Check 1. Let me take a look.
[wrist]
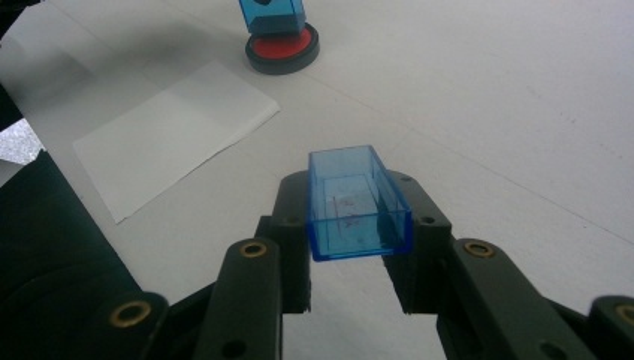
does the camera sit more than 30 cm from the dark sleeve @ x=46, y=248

No

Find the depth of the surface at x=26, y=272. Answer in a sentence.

The depth is 20.9 cm.

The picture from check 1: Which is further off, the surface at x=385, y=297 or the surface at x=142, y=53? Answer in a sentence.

The surface at x=142, y=53 is further.

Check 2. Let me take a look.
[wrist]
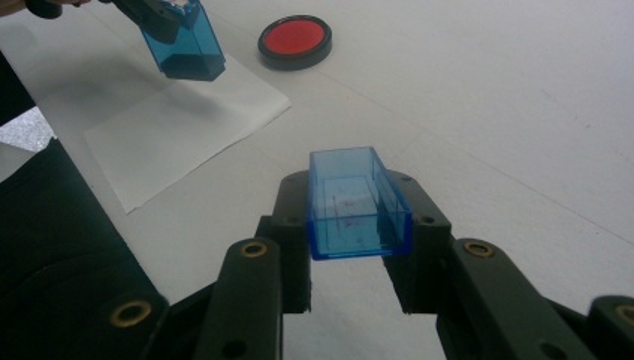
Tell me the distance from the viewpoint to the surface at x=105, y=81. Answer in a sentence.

The camera is 31.6 cm from the surface at x=105, y=81.

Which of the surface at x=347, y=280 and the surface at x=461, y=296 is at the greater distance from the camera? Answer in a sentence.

The surface at x=347, y=280 is the more distant one.

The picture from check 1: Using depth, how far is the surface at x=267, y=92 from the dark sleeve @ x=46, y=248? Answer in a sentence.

I get 19.6 cm.

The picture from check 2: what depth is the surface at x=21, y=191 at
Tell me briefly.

Looks like 27.3 cm.

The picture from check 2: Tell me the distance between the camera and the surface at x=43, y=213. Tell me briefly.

Roughly 23.8 cm.

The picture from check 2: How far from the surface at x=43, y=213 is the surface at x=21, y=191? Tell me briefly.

Around 6.2 cm, point to point.

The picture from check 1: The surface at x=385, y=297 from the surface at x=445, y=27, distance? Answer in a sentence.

They're about 25.3 cm apart.

